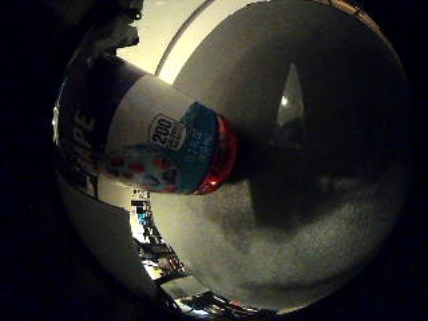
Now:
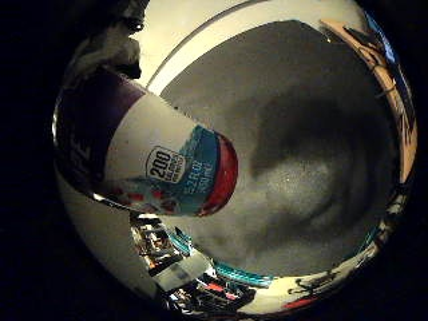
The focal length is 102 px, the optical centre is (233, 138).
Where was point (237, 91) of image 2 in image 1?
[190, 87]
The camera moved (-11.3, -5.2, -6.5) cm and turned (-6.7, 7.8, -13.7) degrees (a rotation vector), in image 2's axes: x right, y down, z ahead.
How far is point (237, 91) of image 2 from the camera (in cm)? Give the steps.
Same point in image 1: (190, 87)
Lens distortion: too large to triangulate
Depth by eye ≈ 26.2 cm
